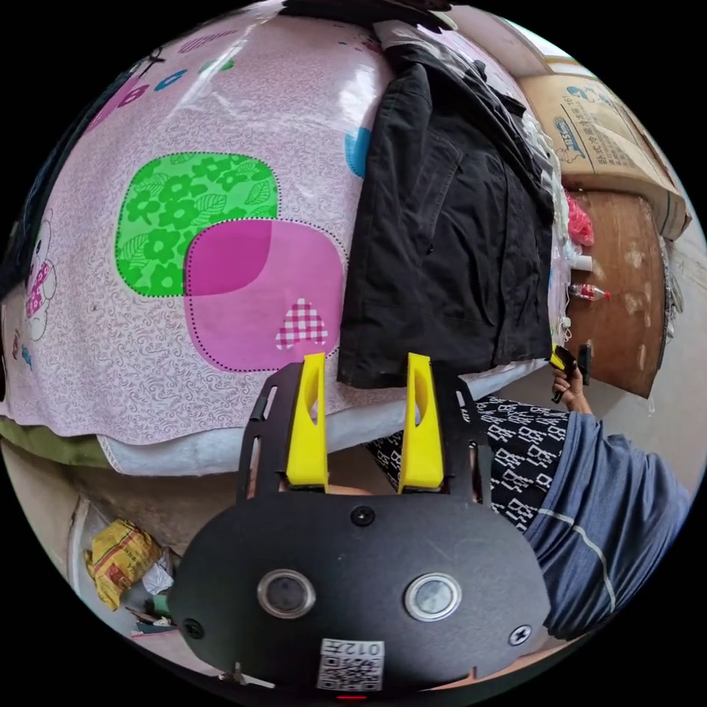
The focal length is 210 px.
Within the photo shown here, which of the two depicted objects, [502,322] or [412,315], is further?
[502,322]

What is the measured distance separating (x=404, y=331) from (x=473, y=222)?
18.9cm

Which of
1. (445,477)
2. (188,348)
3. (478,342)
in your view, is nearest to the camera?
(445,477)

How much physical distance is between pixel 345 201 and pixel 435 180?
0.447ft

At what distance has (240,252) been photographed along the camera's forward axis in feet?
0.431

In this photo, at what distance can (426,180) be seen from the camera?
182mm

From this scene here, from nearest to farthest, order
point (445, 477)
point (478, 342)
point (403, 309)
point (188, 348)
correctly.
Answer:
point (445, 477) → point (188, 348) → point (403, 309) → point (478, 342)

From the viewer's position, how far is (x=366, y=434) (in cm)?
24.2

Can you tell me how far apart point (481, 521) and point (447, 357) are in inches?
9.05

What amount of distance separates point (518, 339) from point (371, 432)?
35.4 cm

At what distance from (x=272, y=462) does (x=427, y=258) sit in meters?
0.232

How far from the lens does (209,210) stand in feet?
0.360

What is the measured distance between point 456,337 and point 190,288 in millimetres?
291

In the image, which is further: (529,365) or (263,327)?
(529,365)

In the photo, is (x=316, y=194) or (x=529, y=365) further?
(x=529, y=365)

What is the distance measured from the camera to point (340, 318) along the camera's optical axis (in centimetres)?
18.3

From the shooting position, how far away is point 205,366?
0.460 ft

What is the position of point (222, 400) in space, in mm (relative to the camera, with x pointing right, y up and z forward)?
(-115, -35, 152)

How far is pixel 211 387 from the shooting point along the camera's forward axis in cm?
14.6

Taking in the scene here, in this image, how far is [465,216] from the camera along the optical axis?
0.211 m

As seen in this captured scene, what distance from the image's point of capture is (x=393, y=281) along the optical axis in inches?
6.94

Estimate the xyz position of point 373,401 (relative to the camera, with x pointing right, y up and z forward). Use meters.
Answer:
(0.019, -0.047, 0.228)

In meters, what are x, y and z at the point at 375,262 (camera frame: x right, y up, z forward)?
(0.016, 0.082, 0.166)
